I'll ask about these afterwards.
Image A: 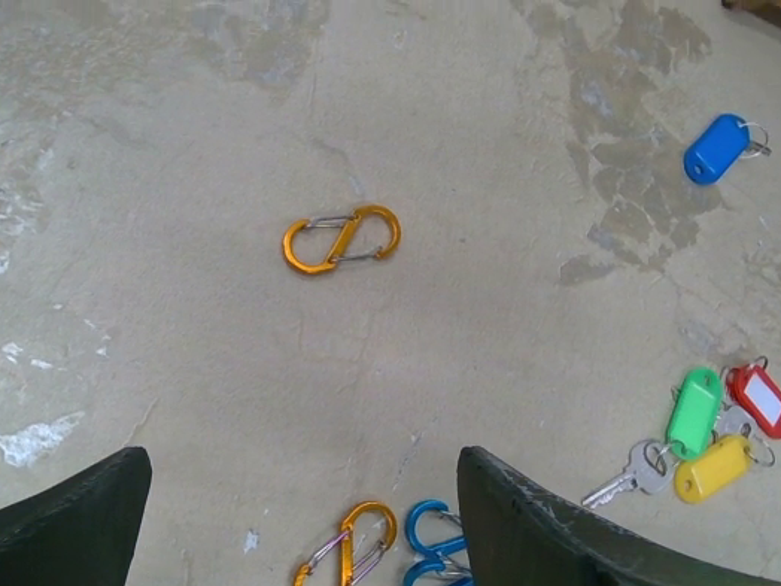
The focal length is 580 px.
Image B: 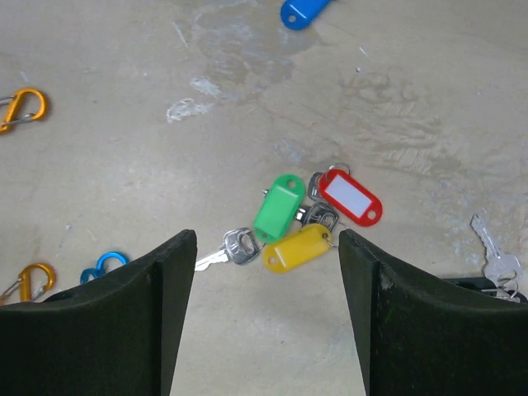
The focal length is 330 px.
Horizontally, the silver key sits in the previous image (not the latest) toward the right.
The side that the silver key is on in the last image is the right.
